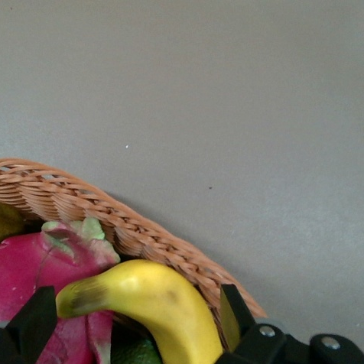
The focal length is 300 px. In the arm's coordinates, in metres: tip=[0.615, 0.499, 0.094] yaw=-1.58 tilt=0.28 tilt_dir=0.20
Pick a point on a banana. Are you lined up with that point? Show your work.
Banana: at (148, 306)
Going straight down, the gripper lands at: (139, 289)
Gap right in the picture ≈ 0.004 m
Gap up in the picture ≈ -0.010 m
Picture right, in the arm's axes = (cos(yaw), sin(yaw)) = (cos(-1.58), sin(-1.58)) = (-0.009, -1.000)
Picture up, in the arm's axes = (-sin(yaw), cos(yaw)) = (1.000, -0.009)
Move = gap right × picture right + gap up × picture up = 0.004 × (-0.009, -1.000) + (-0.010) × (1.000, -0.009) = (-0.010, -0.004) m
Target = tip + move = (0.615, 0.499) + (-0.010, -0.004) = (0.605, 0.495) m
Length of the move = √((-0.010)² + (-0.004)²) = 0.011 m
Lined up (within 0.02 m)? 0.011 < 0.02, so yes
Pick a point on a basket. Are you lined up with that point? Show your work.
Basket: at (63, 192)
Going straight down, the gripper lands at: (139, 289)
Gap right in the picture ≈ -0.056 m
Gap up in the picture ≈ 0.061 m
Picture right, in the arm's axes = (cos(yaw), sin(yaw)) = (cos(-1.58), sin(-1.58)) = (-0.009, -1.000)
Picture up, in the arm's axes = (-sin(yaw), cos(yaw)) = (1.000, -0.009)
Move = gap right × picture right + gap up × picture up = -0.056 × (-0.009, -1.000) + 0.061 × (1.000, -0.009) = (0.062, 0.055) m
Target = tip + move = (0.615, 0.499) + (0.062, 0.055) = (0.677, 0.554) m
Length of the move = √(0.062² + 0.055²) = 0.083 m
Lined up (within 0.02 m)? 0.083 ≥ 0.02, so no
